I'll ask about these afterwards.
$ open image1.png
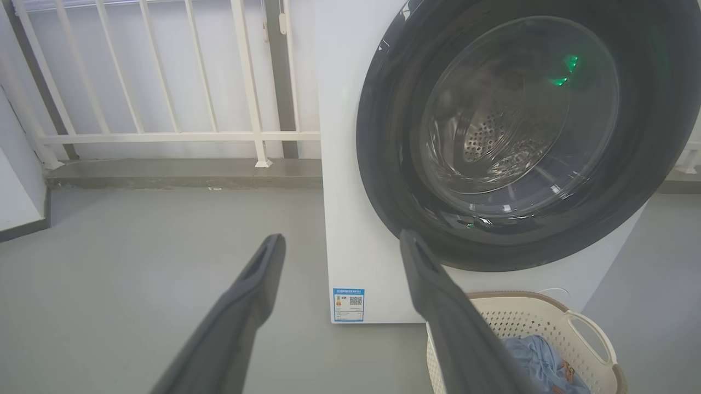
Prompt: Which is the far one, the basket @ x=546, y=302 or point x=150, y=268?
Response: Point x=150, y=268

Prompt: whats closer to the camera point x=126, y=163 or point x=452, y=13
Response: Point x=452, y=13

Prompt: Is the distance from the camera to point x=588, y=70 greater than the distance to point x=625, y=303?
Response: No

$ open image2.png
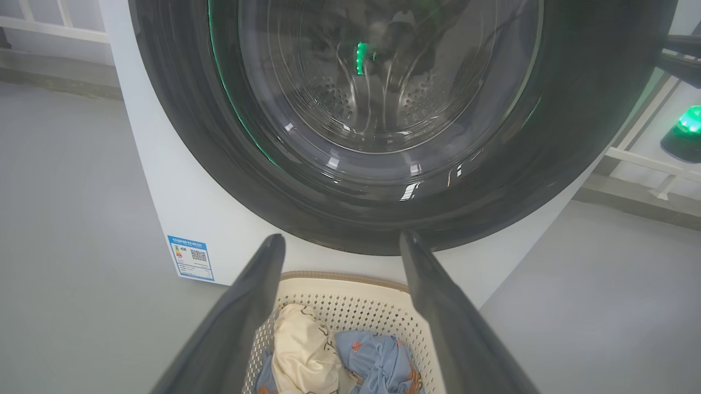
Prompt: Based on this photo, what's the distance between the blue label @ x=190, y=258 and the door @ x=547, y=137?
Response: 0.558 m

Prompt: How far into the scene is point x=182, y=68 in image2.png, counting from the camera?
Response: 0.269 m

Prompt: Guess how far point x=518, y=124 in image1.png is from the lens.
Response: 0.439 m

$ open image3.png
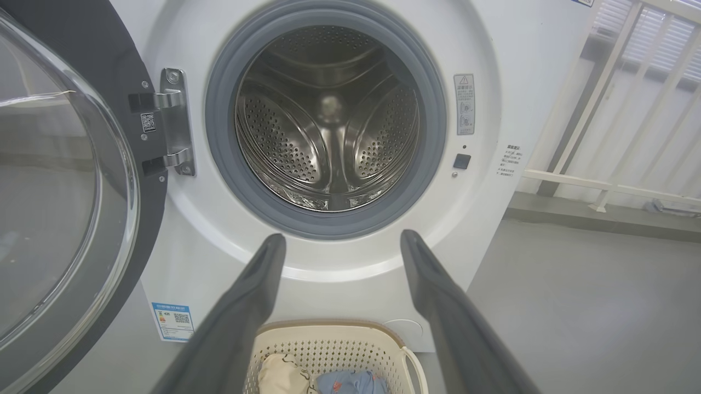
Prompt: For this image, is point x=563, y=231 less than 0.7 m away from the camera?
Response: No

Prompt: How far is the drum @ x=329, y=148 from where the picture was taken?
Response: 0.705 m

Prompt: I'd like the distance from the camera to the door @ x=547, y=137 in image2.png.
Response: 0.277 m

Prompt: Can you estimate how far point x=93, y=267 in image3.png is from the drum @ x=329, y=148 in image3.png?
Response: 0.549 m

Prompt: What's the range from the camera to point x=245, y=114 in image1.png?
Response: 1.258 m

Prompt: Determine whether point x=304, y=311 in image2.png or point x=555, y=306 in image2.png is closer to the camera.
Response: Point x=304, y=311 in image2.png

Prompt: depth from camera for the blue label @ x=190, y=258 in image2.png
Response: 0.480 m

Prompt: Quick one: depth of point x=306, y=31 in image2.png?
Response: 0.292 m

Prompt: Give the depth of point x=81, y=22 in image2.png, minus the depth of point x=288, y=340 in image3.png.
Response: 0.519 m

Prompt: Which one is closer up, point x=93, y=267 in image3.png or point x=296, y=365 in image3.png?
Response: Point x=93, y=267 in image3.png

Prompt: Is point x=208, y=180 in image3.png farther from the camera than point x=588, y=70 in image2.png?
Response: Yes

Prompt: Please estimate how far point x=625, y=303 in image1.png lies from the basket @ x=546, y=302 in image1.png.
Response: 0.389 m

